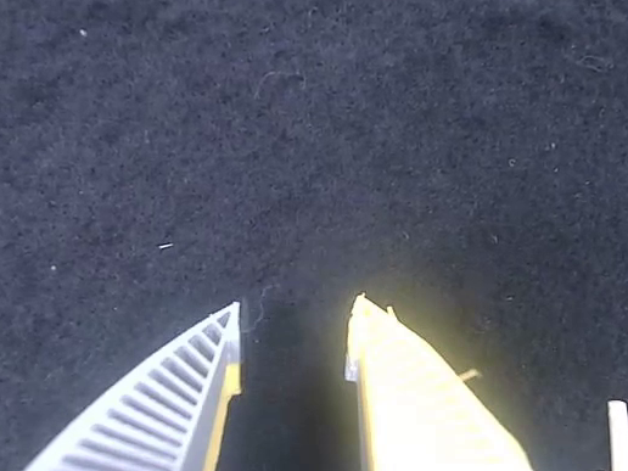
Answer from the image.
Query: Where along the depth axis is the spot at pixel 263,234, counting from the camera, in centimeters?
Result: roughly 14.0cm
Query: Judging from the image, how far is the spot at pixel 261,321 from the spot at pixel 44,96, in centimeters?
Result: roughly 7.4cm
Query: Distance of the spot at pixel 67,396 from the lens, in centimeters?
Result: roughly 13.1cm
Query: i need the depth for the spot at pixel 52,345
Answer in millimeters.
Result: roughly 130mm
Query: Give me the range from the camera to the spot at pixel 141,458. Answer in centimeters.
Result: roughly 8.3cm
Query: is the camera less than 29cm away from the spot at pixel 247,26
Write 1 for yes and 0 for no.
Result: 1
